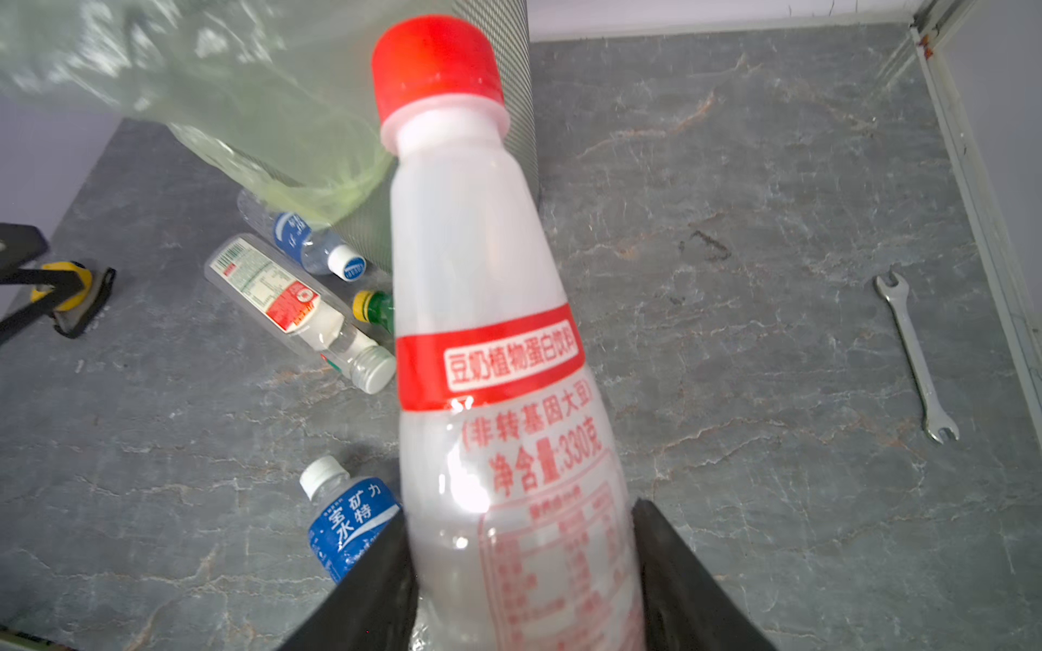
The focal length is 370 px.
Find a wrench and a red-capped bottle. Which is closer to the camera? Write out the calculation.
Wrench: at (913, 348), depth ≈ 31.3 cm
Red-capped bottle: at (496, 282), depth ≈ 7.1 cm
Compare the depths: 7.1 < 31.3
Answer: red-capped bottle
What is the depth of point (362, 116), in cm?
16.8
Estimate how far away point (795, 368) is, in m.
0.32
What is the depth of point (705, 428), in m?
0.32
